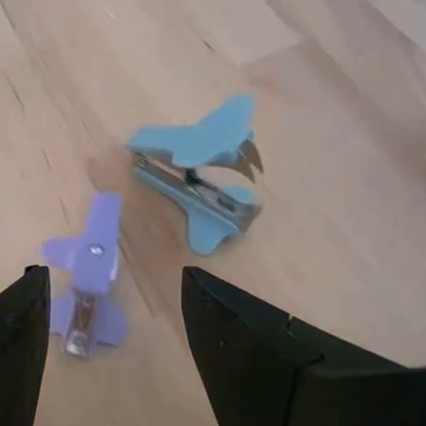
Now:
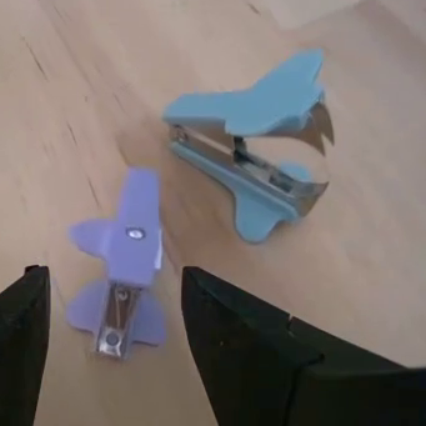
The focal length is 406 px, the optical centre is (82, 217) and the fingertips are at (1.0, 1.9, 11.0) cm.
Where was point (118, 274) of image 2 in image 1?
[81, 285]
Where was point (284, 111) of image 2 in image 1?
[219, 147]
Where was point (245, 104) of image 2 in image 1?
[190, 139]
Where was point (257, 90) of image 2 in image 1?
[201, 127]
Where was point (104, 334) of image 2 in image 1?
[71, 336]
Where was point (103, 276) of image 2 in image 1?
[68, 287]
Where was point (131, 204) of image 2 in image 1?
[96, 223]
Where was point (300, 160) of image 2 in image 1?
[240, 184]
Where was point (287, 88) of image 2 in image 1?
[224, 127]
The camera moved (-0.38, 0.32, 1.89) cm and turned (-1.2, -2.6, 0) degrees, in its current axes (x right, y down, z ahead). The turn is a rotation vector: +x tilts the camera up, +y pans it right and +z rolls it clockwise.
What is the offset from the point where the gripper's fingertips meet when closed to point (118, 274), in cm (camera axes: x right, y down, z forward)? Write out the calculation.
Same point in image 1: (81, 285)
Lens distortion: small
With the camera's turn undone = (81, 285) rotated by (1.2, 2.6, 0) degrees = (99, 276)
Disparity in x = 99 - 118 = -19 px
Pixels from centre = 99 - 82 = 17 px
Depth = (focal length * move right - pixels from centre * move ahead) / disparity = (406 * (-0.38) - 17 * 1.89) / (-19) = (-154.28 - 32.13) / (-19) = -186.41 / (-19) = 9.8 cm
Right of the camera = (x - centre x) * depth / focal length = (118 - 82) * 9.8 / 406 = 0.9 cm
Down from the camera = (y - centre y) * depth / focal length = (274 - 217) * 9.8 / 406 = 1.4 cm
From the fingertips = (right, down, depth) - fingertips = (0.9, 1.4, 9.8) - (1.0, 1.9, 11.0) = (-0.1, -0.5, -1.2) cm
Would the fingertips close on that exact spot? yes
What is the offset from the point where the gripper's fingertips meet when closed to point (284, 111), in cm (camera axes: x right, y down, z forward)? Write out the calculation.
Same point in image 1: (219, 147)
Lens distortion: small
With the camera's turn undone = (219, 147) rotated by (1.2, 2.6, 0) degrees = (240, 137)
Disparity in x = 240 - 284 = -44 px
Pixels from centre = 240 - 82 = 158 px
Depth = (focal length * move right - pixels from centre * move ahead) / disparity = (406 * (-0.38) - 158 * 1.89) / (-44) = (-154.28 - 298.62) / (-44) = -452.9 / (-44) = 10.3 cm
Right of the camera = (x - centre x) * depth / focal length = (284 - 82) * 10.3 / 406 = 5.1 cm
Down from the camera = (y - centre y) * depth / focal length = (111 - 217) * 10.3 / 406 = -2.7 cm
From the fingertips = (right, down, depth) - fingertips = (5.1, -2.7, 10.3) - (1.0, 1.9, 11.0) = (4.1, -4.6, -0.7) cm
Would the fingertips close on that exact spot? no
